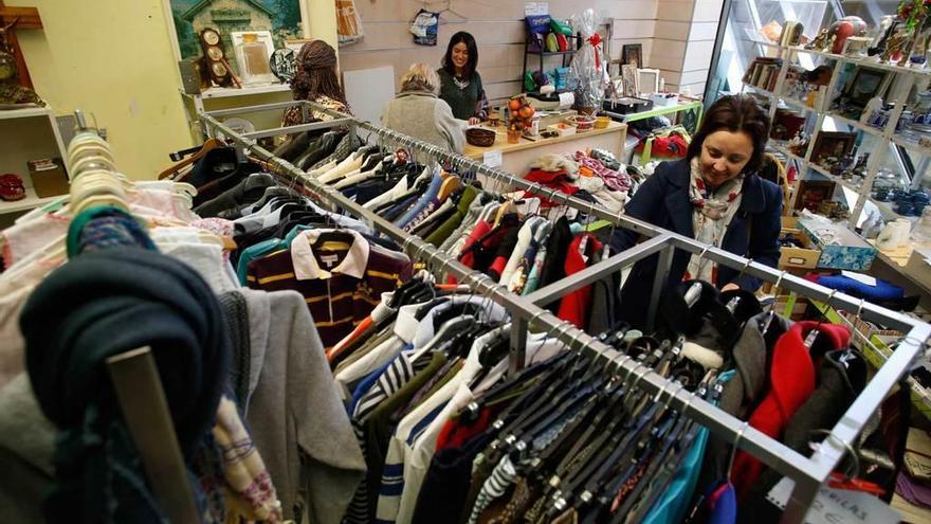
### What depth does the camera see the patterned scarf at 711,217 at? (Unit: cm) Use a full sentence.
The patterned scarf at 711,217 lies at roughly 186 cm from the camera.

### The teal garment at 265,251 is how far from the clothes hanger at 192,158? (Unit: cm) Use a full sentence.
In the real scene, the clothes hanger at 192,158 and the teal garment at 265,251 are separated by 90 cm, point to point.

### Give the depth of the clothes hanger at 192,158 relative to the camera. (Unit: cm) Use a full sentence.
The camera's distance to the clothes hanger at 192,158 comes out to 214 cm.

